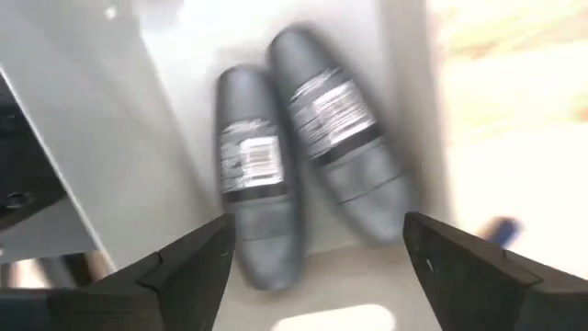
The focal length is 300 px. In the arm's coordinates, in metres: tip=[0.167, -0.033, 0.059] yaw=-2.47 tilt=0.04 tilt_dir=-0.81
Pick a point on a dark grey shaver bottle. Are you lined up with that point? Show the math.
Dark grey shaver bottle: at (362, 176)
Spot straight below the gripper: (316, 179)
Offset right in the picture ≈ 0.022 m
Offset up in the picture ≈ 0.004 m
Picture right, in the arm's axes = (cos(yaw), sin(yaw)) = (cos(-2.47), sin(-2.47)) = (-0.783, -0.622)
Picture up, in the arm's axes = (-sin(yaw), cos(yaw)) = (0.622, -0.783)
Move = offset right × picture right + offset up × picture up = 0.022 × (-0.783, -0.622) + 0.004 × (0.622, -0.783) = (-0.015, -0.017) m
Goal = tip + move = (0.167, -0.033) + (-0.015, -0.017) = (0.152, -0.050) m
Distance to move = √((-0.015)² + (-0.017)²) = 0.023 m
Lined up (within 0.02 m)? 0.023 ≥ 0.02, so no
